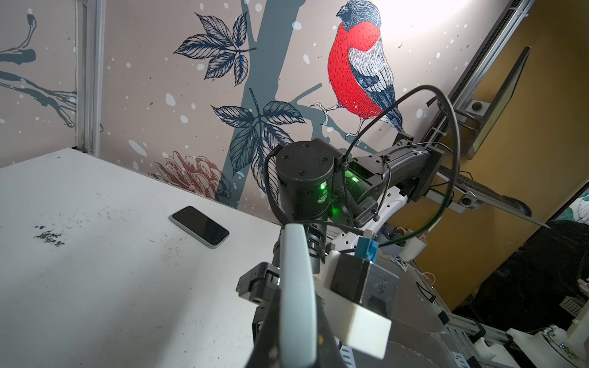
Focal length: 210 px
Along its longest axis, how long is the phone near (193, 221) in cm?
about 15 centimetres

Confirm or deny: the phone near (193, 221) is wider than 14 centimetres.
no

